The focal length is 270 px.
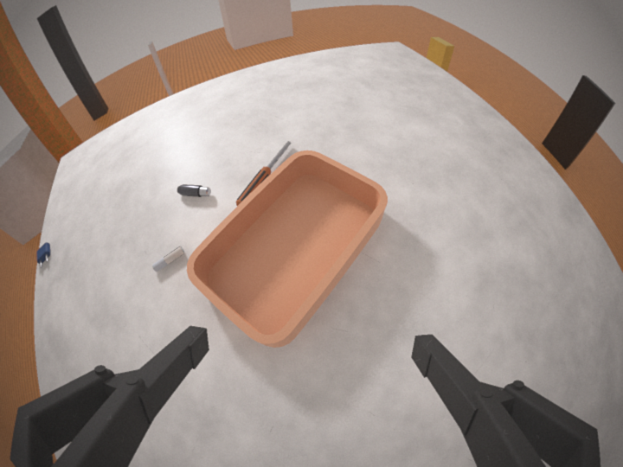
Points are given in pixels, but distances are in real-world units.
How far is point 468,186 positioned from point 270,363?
33.8 cm

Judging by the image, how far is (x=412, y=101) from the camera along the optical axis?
42.8 centimetres

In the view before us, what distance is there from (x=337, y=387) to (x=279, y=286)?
11.7 cm

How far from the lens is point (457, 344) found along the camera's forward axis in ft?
0.758

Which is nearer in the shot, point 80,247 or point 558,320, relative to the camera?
point 558,320

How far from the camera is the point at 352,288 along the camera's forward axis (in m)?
0.268

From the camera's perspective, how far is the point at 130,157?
39.1 centimetres

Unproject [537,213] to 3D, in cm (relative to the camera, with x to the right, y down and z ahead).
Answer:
(34.6, -3.1, 30.3)

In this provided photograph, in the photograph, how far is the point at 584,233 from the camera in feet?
0.921

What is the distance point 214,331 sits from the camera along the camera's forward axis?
0.250 meters

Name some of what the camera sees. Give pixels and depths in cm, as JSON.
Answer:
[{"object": "charger", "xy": [43, 253], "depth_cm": 28.7}, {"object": "tray", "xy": [287, 246], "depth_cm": 29.1}, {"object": "plug", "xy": [194, 190], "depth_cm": 32.2}, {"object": "battery", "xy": [168, 259], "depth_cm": 28.1}, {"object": "screwdriver", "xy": [261, 175], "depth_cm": 32.9}]

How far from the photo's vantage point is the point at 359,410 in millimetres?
208

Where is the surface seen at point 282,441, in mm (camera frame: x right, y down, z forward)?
(-27, 194, 195)

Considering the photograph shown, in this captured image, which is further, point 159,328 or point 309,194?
point 309,194

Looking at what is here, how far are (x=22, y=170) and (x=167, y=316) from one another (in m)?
2.025

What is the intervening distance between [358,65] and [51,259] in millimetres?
716

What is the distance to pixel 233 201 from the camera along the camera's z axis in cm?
32.9

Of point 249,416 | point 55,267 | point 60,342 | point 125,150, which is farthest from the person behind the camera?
point 125,150
